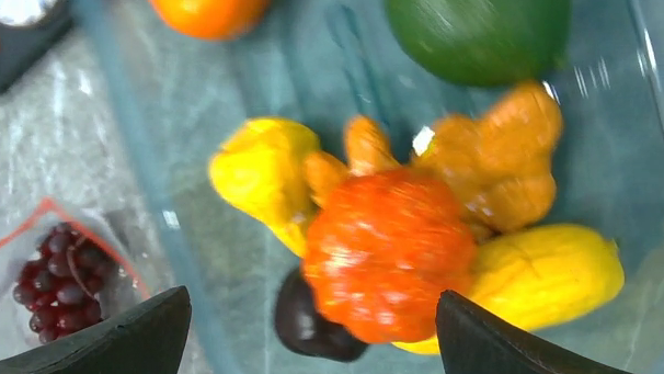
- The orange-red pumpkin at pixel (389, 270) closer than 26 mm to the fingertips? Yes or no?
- No
